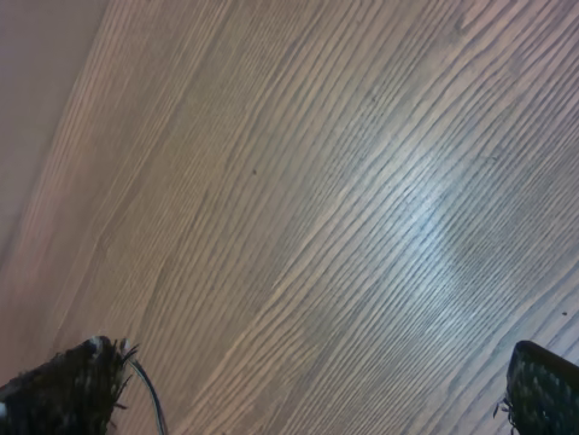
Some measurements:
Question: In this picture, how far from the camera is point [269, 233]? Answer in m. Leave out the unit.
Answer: 0.376

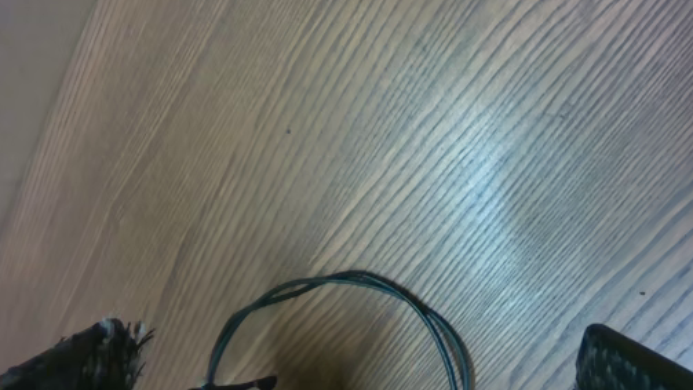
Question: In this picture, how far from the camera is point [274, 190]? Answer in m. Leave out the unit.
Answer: 0.388

